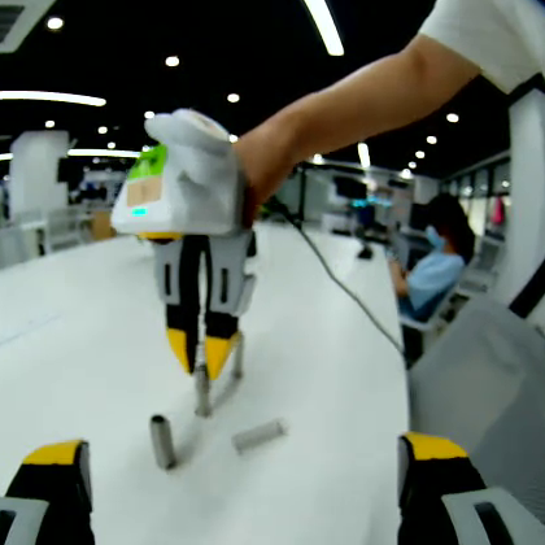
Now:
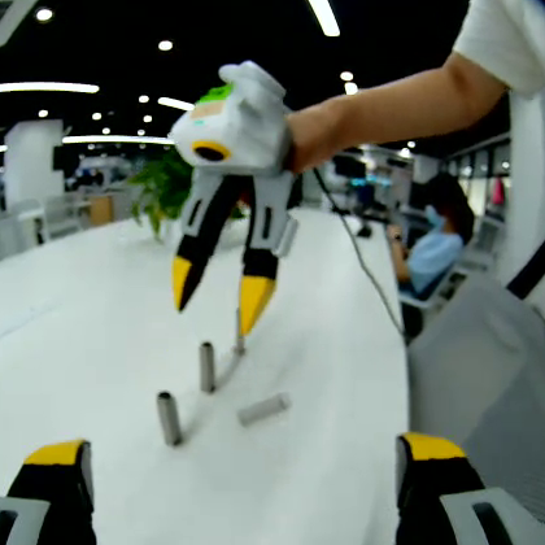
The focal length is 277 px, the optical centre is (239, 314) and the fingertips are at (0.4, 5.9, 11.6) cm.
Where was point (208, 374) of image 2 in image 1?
[203, 398]
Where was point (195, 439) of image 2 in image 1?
[189, 463]
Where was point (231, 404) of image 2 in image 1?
[227, 428]
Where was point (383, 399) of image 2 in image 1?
[382, 422]
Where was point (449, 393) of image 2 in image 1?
[450, 415]
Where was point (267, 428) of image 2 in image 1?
[263, 453]
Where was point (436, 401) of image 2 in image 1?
[438, 422]
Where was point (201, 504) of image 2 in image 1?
[195, 528]
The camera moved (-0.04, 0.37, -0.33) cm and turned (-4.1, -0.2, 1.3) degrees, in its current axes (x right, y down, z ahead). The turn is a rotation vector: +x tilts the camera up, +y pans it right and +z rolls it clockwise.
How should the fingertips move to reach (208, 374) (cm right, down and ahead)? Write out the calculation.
Match in image 1: (203, 398)
Lens distortion: small
Corrected for the turn = (203, 398) rotated by (4.1, 0.2, -1.3) degrees = (206, 378)
Shift in y = 378 - 374 = 4 px, too small to triangulate
Depth ~ 26.8 cm
Right of the camera = (x - centre x) * depth / focal length = (208 - 239) * 26.8 / 277 = -3.0 cm
Down from the camera = (y - centre y) * depth / focal length = (374 - 314) * 26.8 / 277 = 5.8 cm
Offset = (right, down, depth) - fingertips = (-3.0, 5.8, 26.8) - (0.4, 5.9, 11.6) = (-3.4, -0.1, 15.2) cm
Would the fingertips close on that exact spot? no
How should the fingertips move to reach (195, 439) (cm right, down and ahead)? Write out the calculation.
Match in image 1: (189, 463)
Lens distortion: too large to triangulate
Depth ~ 22.5 cm
Right of the camera ~ -3.9 cm
Down from the camera ~ 11.1 cm
Offset = (right, down, depth) - fingertips = (-3.9, 11.1, 22.5) - (0.4, 5.9, 11.6) = (-4.3, 5.2, 10.9) cm
Would the fingertips close on that exact spot? no
